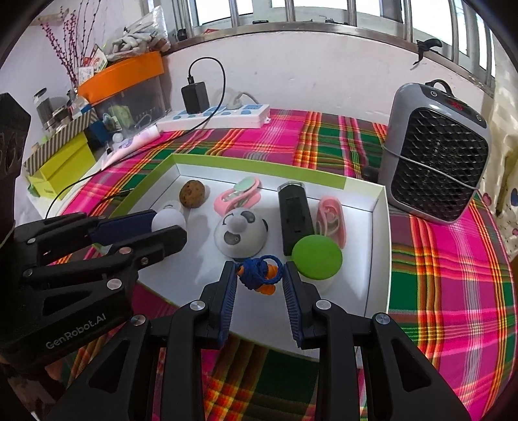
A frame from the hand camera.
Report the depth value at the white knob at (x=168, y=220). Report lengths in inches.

From where the picture was taken, the white knob at (x=168, y=220) is about 4.9 inches away.

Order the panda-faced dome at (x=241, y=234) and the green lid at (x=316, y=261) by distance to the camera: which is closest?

Of the two, the panda-faced dome at (x=241, y=234) and the green lid at (x=316, y=261), the one nearest the camera is the green lid.

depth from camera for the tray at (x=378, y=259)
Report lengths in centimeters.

Measured from the camera, the tray at (x=378, y=259) is 12.7 centimeters away.

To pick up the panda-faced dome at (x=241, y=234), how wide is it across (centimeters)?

For the panda-faced dome at (x=241, y=234), the width is 3.9 centimeters.

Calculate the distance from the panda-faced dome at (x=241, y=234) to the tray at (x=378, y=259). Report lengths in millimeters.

The panda-faced dome at (x=241, y=234) and the tray at (x=378, y=259) are 108 millimeters apart.

